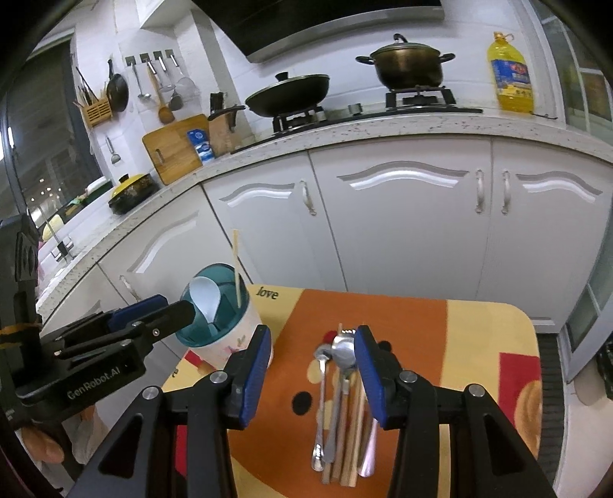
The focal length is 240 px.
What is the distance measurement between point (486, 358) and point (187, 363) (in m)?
0.493

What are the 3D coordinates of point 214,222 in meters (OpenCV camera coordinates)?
(-0.363, -0.190, 0.846)

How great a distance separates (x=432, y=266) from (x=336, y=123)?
17.95 inches

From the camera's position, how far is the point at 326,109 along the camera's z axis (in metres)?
0.914

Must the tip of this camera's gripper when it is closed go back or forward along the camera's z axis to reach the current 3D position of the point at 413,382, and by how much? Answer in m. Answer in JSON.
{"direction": "back", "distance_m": 0.056}

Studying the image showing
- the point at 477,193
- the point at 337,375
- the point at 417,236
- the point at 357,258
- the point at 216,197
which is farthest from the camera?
the point at 216,197

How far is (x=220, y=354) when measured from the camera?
26.7cm

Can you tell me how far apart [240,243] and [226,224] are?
0.314 feet

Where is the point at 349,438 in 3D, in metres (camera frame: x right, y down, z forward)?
(0.047, 0.190, 0.218)

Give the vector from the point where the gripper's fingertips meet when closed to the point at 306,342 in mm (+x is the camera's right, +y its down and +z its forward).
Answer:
(-5, 73, 227)

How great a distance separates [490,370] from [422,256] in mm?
429

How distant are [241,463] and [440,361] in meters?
0.291

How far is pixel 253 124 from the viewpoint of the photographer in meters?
1.096

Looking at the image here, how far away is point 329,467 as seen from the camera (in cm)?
19.5

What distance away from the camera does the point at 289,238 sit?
0.772 meters

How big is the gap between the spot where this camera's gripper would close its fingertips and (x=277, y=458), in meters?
0.214

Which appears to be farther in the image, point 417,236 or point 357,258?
point 357,258

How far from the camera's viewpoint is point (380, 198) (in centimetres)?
54.8

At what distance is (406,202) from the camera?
0.524 metres

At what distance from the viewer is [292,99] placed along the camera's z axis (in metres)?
0.632

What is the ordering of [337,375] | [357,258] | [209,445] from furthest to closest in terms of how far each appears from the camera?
[357,258] > [337,375] > [209,445]

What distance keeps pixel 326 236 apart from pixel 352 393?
50.9 centimetres

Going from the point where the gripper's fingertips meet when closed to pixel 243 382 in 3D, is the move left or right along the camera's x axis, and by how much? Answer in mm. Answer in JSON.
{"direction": "left", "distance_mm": 25}

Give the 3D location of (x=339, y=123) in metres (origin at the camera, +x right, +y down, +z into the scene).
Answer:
(0.070, -0.339, 0.461)

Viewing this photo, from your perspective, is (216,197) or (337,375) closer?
(337,375)

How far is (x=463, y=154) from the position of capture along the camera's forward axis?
1.248ft

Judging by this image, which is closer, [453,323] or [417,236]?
[453,323]
